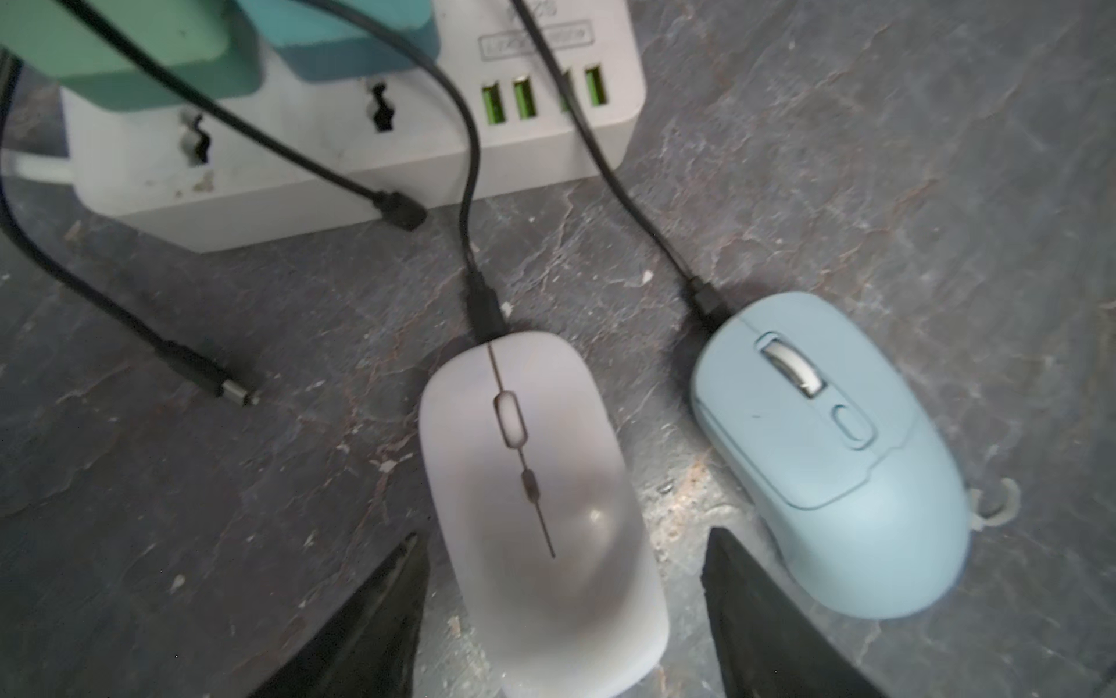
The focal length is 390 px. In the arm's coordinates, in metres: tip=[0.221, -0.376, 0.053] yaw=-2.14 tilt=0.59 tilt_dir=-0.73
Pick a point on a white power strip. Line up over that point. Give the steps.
White power strip: pixel (362, 138)
Where the gripper would land: (558, 536)
Gap right in the picture ≈ -0.055 m
Gap up in the picture ≈ 0.104 m
Picture right, in the arm's axes = (cos(yaw), sin(yaw)) = (cos(-2.14), sin(-2.14)) = (-0.539, -0.842)
Picture up, in the arm's axes = (-sin(yaw), cos(yaw)) = (0.842, -0.539)
Move = gap right × picture right + gap up × picture up = -0.055 × (-0.539, -0.842) + 0.104 × (0.842, -0.539) = (0.117, -0.010) m
Goal = tip + move = (0.221, -0.376) + (0.117, -0.010) = (0.338, -0.386) m
Distance to move = √(0.117² + (-0.010)²) = 0.117 m
Lined up already (within 0.02 m)? 0.117 ≥ 0.02, so no
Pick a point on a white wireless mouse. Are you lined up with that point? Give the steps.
White wireless mouse: pixel (530, 483)
Where the gripper would land: (558, 536)
Gap right in the picture ≈ -0.008 m
Gap up in the picture ≈ 0.014 m
Picture right, in the arm's axes = (cos(yaw), sin(yaw)) = (cos(-2.14), sin(-2.14)) = (-0.539, -0.842)
Picture up, in the arm's axes = (-sin(yaw), cos(yaw)) = (0.842, -0.539)
Move = gap right × picture right + gap up × picture up = -0.008 × (-0.539, -0.842) + 0.014 × (0.842, -0.539) = (0.016, -0.001) m
Goal = tip + move = (0.221, -0.376) + (0.016, -0.001) = (0.237, -0.377) m
Distance to move = √(0.016² + (-0.001)²) = 0.016 m
Lined up (within 0.02 m)? 0.016 < 0.02, so yes
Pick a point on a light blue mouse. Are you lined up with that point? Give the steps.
Light blue mouse: pixel (827, 452)
Where the gripper would land: (558, 536)
Gap right in the picture ≈ 0.076 m
Gap up in the picture ≈ 0.022 m
Picture right, in the arm's axes = (cos(yaw), sin(yaw)) = (cos(-2.14), sin(-2.14)) = (-0.539, -0.842)
Picture up, in the arm's axes = (-sin(yaw), cos(yaw)) = (0.842, -0.539)
Move = gap right × picture right + gap up × picture up = 0.076 × (-0.539, -0.842) + 0.022 × (0.842, -0.539) = (-0.022, -0.076) m
Goal = tip + move = (0.221, -0.376) + (-0.022, -0.076) = (0.199, -0.452) m
Distance to move = √((-0.022)² + (-0.076)²) = 0.079 m
Lined up (within 0.02 m)? 0.079 ≥ 0.02, so no
